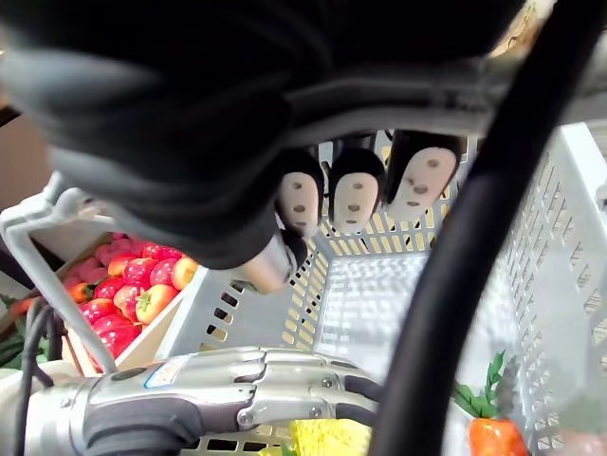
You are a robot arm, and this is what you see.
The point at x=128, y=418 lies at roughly 14.8 centimetres from the camera.
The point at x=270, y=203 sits 8.0 centimetres from the camera.
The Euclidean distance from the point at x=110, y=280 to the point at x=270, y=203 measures 81.0 centimetres.
